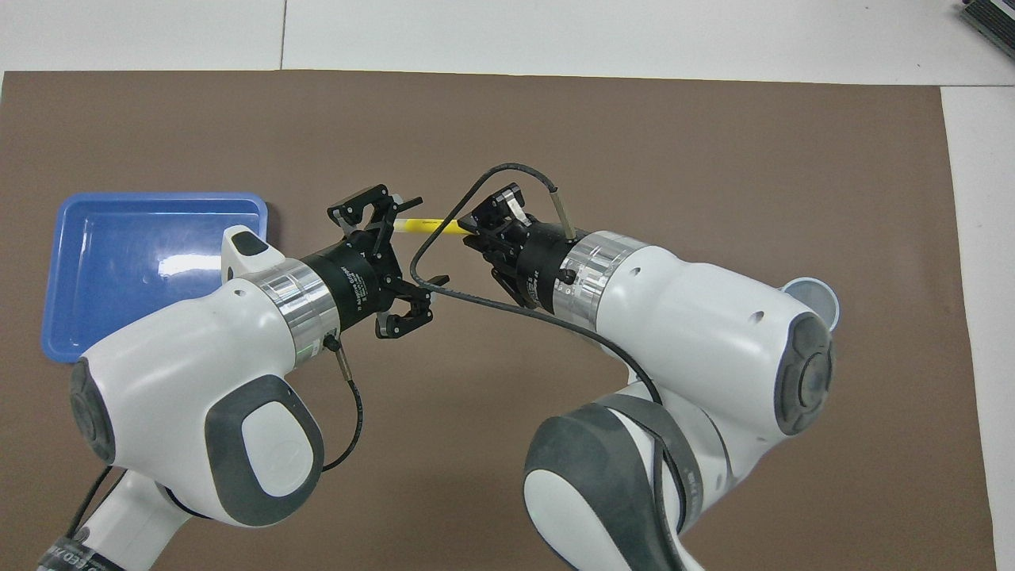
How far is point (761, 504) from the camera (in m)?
0.839
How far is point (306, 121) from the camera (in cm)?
92.4
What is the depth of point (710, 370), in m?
0.320
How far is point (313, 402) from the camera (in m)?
0.854
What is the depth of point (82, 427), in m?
0.354
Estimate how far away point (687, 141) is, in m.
0.926
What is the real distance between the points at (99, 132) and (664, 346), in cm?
102.4
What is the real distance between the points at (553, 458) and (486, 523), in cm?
56.1
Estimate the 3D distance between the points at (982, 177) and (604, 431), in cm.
99.0
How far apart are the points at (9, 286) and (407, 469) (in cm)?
70.8
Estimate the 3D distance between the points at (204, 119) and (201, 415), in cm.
72.8
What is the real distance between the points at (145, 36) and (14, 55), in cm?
22.7
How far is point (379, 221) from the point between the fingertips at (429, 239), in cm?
7.6
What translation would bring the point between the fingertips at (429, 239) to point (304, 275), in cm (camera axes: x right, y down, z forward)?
-8.1, 4.3, -15.8
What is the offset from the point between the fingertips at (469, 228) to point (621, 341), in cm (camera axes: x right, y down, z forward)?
11.9, 10.0, -19.9
